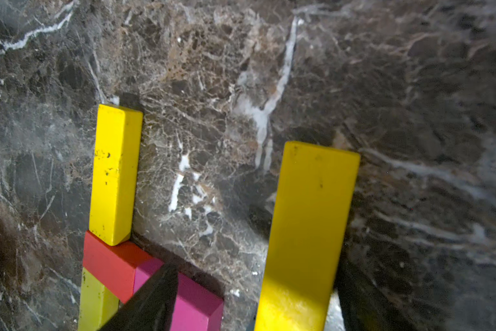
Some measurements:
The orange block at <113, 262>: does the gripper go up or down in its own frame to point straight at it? Down
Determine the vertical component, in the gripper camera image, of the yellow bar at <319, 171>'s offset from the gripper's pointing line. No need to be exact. 41 mm up
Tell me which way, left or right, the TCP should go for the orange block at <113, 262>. Left
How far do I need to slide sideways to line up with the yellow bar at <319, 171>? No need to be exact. 25 mm to the right
